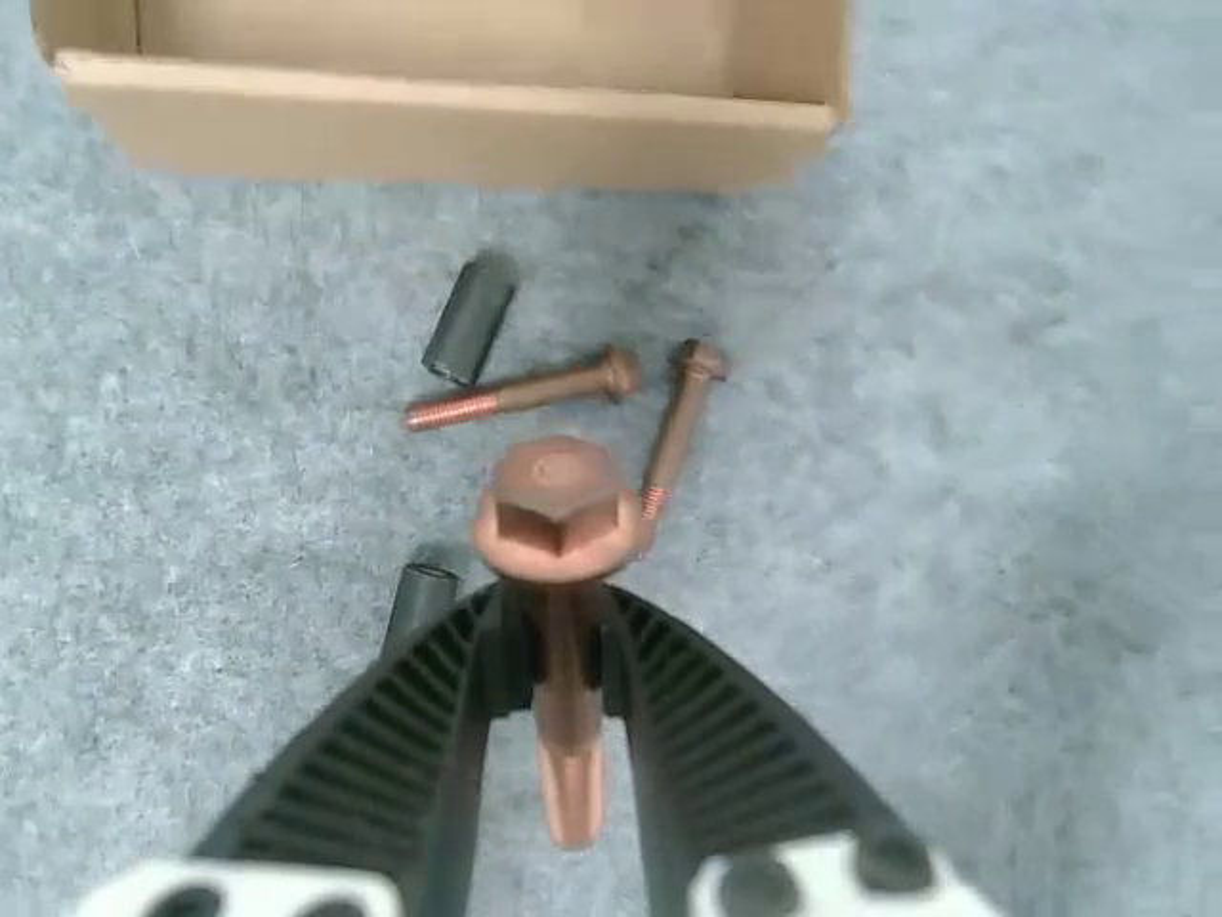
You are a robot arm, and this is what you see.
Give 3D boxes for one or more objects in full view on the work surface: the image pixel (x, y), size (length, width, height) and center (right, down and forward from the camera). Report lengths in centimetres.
black cylinder: [461, 344]; [4.4, 1.7, 1.6]; [-4.2, -4.4, 26.5] cm

